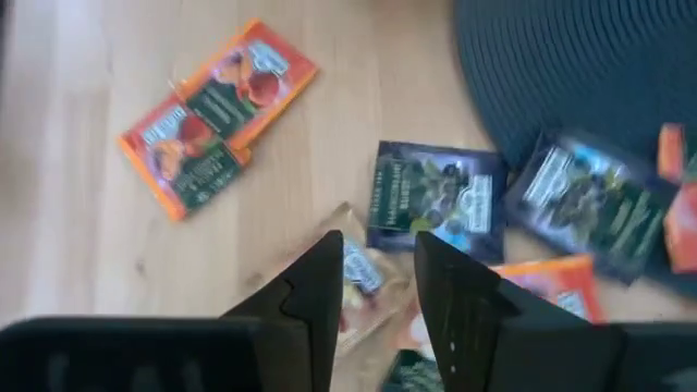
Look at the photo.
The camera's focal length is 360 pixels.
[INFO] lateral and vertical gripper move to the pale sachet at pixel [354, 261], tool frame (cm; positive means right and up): -0.7, -4.9
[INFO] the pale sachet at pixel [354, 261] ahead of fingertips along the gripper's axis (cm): 7.8
